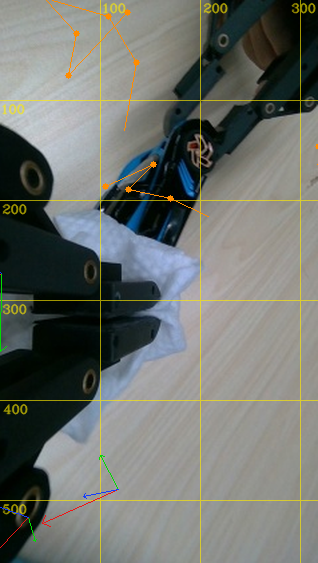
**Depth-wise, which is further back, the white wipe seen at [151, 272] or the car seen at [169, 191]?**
the car

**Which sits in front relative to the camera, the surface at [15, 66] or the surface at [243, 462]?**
the surface at [15, 66]

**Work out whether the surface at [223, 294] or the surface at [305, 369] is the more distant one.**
the surface at [305, 369]

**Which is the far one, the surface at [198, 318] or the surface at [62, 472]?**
the surface at [198, 318]

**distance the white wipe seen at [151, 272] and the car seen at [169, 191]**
approx. 5.3 centimeters

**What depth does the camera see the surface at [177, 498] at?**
approx. 21.9 centimeters

